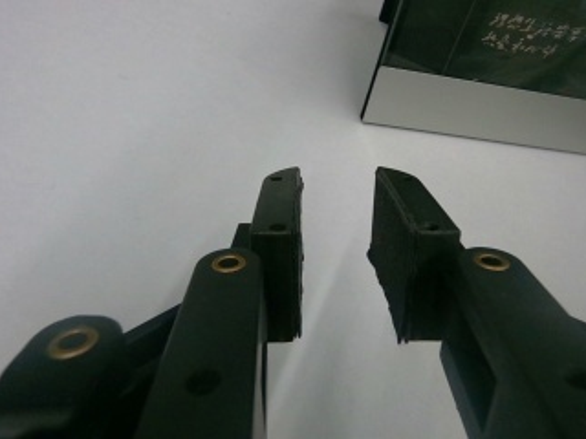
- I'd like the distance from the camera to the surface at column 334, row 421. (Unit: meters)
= 0.12
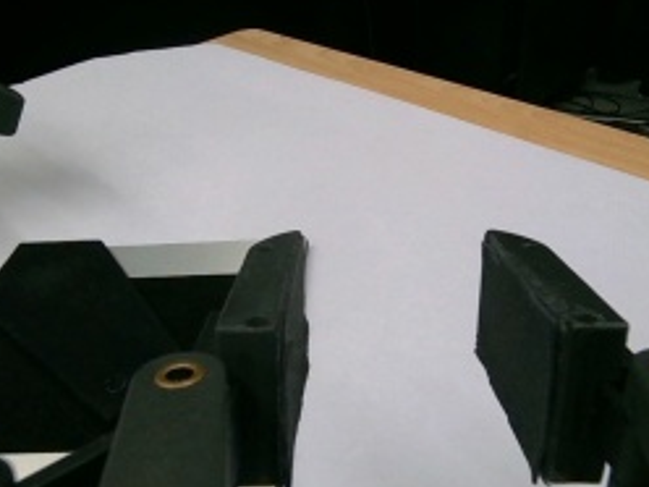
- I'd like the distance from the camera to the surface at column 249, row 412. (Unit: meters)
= 0.07
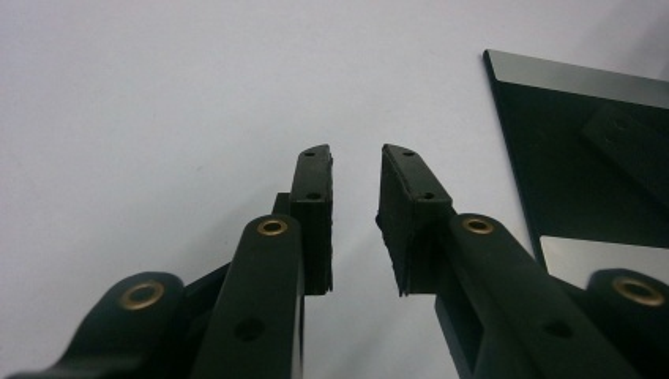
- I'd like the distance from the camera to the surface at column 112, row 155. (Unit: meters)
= 0.15
